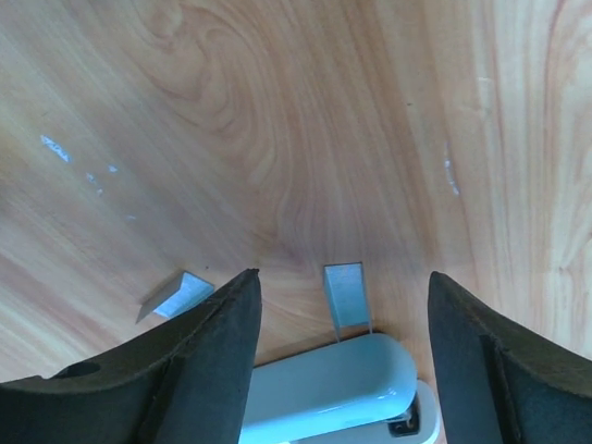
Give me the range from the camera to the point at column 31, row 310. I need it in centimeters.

I'd say 18.1 cm.

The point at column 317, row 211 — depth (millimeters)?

135 mm or so.

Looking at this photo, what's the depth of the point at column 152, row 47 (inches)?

About 4.1 in from the camera.

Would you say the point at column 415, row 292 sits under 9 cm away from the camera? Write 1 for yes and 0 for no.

0

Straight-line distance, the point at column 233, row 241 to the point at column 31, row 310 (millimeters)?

Estimated: 88 mm.

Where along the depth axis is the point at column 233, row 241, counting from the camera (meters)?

It's about 0.147 m away.

